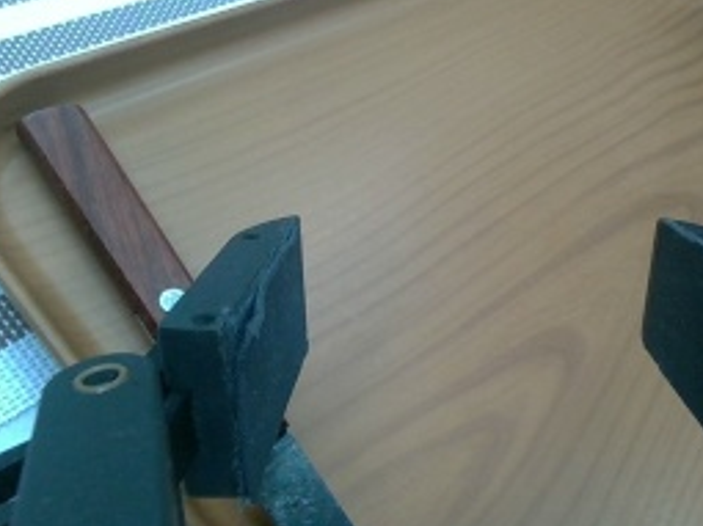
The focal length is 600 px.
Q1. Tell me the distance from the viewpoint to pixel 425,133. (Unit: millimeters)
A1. 201

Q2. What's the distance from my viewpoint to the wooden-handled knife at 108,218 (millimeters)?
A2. 145

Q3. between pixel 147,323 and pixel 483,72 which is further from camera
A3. pixel 483,72

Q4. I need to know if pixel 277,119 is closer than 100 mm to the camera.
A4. Nope.

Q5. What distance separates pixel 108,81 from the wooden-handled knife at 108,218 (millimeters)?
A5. 48

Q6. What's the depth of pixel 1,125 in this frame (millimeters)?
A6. 153

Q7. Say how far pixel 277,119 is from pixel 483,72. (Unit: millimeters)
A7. 88

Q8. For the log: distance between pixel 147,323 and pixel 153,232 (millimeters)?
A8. 22

